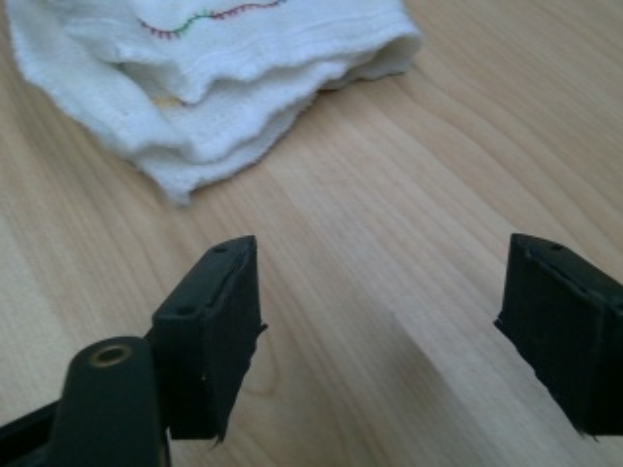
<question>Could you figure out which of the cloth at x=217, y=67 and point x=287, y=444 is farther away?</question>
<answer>the cloth at x=217, y=67</answer>
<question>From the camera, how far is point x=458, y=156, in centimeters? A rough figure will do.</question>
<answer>16 cm</answer>
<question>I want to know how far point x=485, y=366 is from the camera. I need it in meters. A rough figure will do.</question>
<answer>0.12 m</answer>
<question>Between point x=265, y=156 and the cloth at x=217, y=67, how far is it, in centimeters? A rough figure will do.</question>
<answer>3 cm</answer>
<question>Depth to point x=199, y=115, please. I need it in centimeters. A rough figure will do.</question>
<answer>15 cm</answer>
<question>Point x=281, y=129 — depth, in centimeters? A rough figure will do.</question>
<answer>16 cm</answer>
